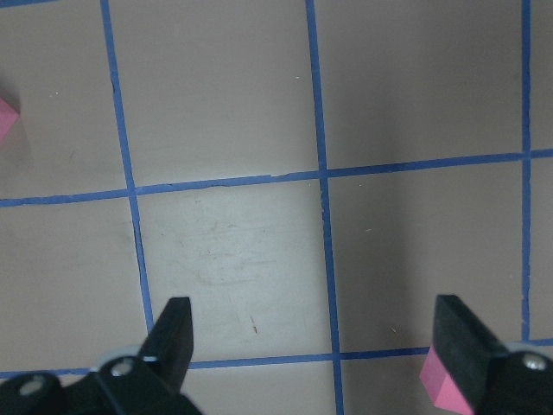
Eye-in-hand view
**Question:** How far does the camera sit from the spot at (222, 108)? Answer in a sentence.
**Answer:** It's about 48.3 cm away.

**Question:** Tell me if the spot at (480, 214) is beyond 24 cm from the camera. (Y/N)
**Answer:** Y

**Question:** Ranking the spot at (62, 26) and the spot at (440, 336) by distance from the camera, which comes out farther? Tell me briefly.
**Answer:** Probably the spot at (62, 26).

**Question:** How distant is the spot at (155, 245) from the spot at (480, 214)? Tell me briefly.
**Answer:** Approximately 40.5 cm.

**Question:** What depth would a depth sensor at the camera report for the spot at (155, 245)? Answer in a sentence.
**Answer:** It's about 51.4 cm away.

